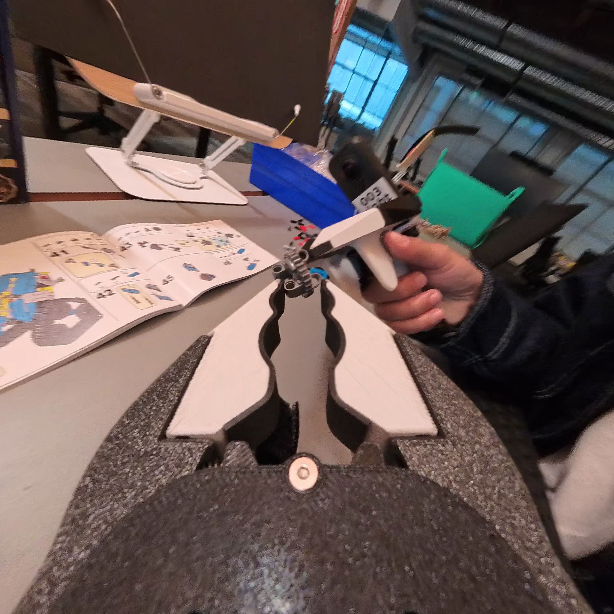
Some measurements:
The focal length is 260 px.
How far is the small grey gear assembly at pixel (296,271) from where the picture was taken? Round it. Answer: 14cm
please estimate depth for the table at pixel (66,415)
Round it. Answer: 15cm
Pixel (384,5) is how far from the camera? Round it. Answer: 407cm
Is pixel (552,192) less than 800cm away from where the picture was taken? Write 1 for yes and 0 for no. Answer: 1
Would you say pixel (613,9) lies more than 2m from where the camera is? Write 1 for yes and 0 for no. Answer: 1
